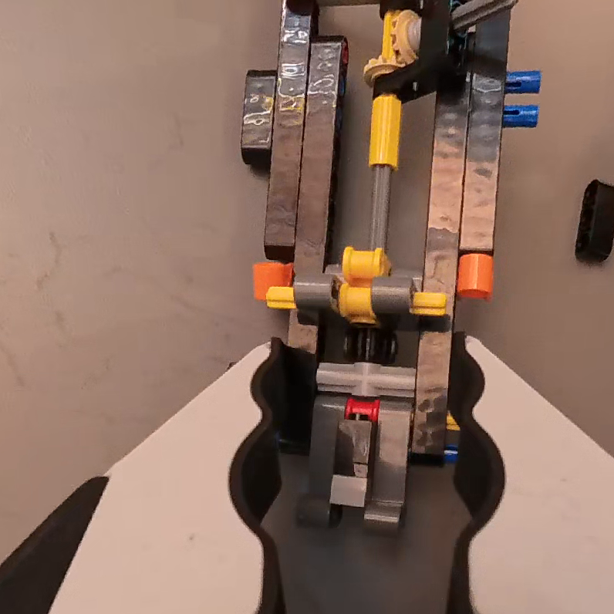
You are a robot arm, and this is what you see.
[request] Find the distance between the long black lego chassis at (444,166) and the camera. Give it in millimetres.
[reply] Maybe 151 millimetres.
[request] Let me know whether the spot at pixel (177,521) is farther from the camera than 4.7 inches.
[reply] no
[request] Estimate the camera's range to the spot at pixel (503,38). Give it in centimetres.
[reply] Close to 15.3 centimetres.
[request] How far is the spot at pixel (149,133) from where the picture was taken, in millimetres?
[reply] Roughly 169 millimetres from the viewpoint.
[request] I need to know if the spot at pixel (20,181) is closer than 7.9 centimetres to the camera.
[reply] no
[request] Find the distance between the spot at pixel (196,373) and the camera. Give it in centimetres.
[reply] It's 16.0 centimetres away.
